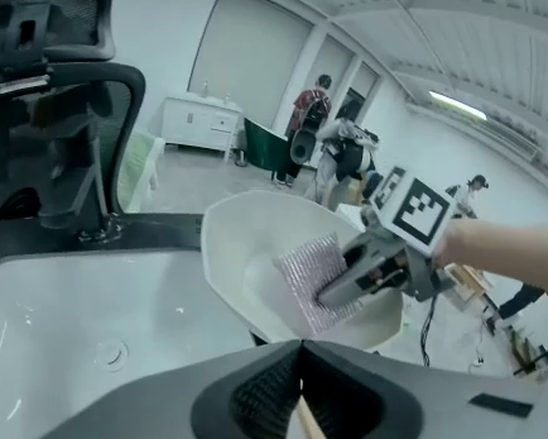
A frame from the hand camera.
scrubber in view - True.
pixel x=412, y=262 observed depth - 160 millimeters.
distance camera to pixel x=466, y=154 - 2801 millimeters.
